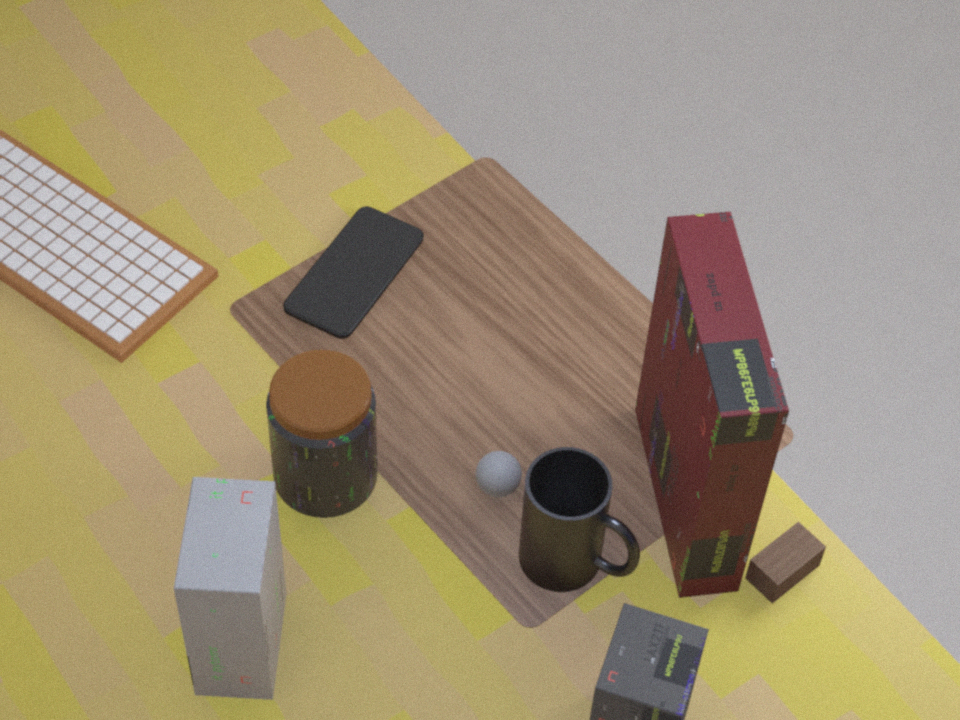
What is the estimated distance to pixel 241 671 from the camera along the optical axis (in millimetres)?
1454

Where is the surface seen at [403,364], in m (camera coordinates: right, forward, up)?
(-0.069, 1.695, -0.004)

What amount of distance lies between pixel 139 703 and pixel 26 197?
1.789 ft

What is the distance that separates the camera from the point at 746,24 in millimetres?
2860

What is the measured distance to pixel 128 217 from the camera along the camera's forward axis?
69.81 inches

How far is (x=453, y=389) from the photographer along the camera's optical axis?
1680 mm

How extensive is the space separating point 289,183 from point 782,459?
2.784 feet

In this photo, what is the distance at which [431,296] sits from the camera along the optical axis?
5.720 feet

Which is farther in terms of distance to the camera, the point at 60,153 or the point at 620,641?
the point at 60,153

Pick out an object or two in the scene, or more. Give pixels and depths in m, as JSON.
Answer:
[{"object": "box", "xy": [231, 587], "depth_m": 1.357}, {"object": "mug", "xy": [569, 540], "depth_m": 1.491}]

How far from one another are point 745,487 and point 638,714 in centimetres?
19.4

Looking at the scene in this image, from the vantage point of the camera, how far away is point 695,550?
1497mm

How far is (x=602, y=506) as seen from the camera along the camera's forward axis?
147.6 cm

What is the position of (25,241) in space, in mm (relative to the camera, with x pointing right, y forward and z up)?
(-426, 1751, 111)

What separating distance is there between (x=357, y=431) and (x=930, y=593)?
1017 millimetres

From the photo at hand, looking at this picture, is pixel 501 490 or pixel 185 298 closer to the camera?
pixel 501 490

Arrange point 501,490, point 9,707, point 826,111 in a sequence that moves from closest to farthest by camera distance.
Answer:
point 9,707
point 501,490
point 826,111

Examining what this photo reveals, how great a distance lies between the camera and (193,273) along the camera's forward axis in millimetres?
1731
